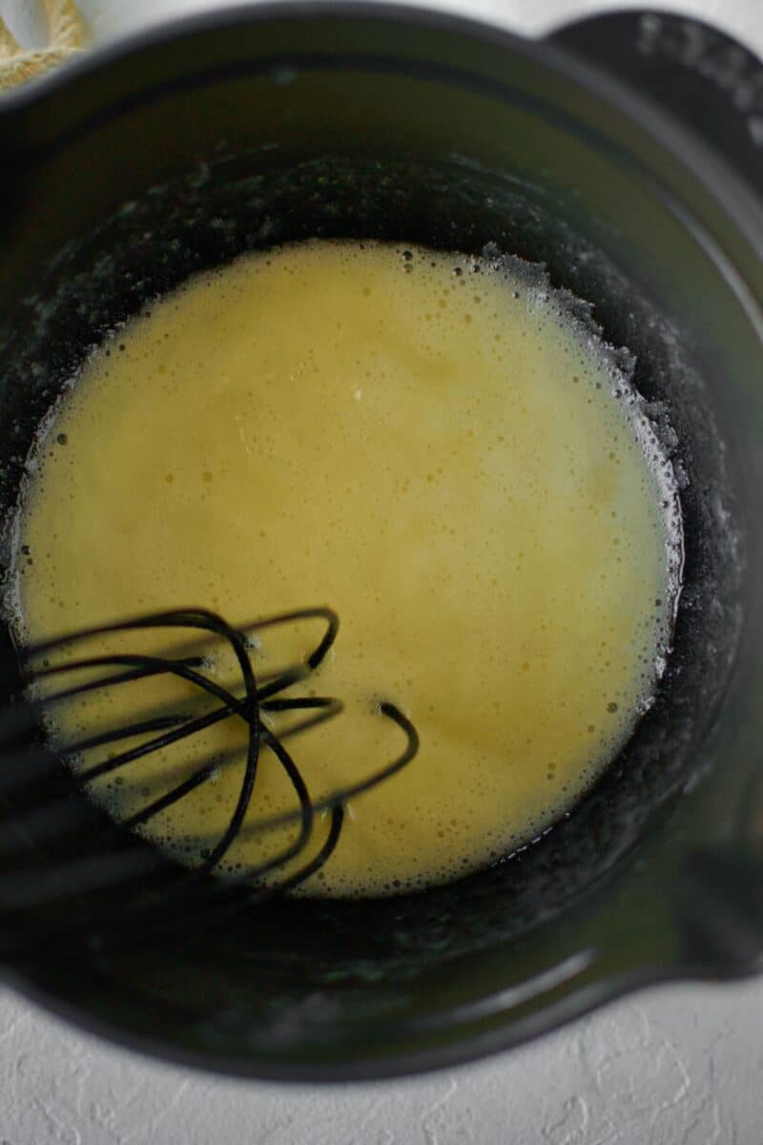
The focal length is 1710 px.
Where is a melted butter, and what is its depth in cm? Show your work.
Position in the image: (376, 526)
Edges: (128, 324), (604, 759)
Span in the image = sqrt((604 - 128)^2 + (759 - 324)^2) = 645 px
True span ≈ 14.0 cm
Distance from the camera = focal length * true span / span in the image = 1710 * 14.0 / 645 = 37.1 cm
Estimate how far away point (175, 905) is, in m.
0.357
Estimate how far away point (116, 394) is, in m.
0.374
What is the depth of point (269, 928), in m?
0.352
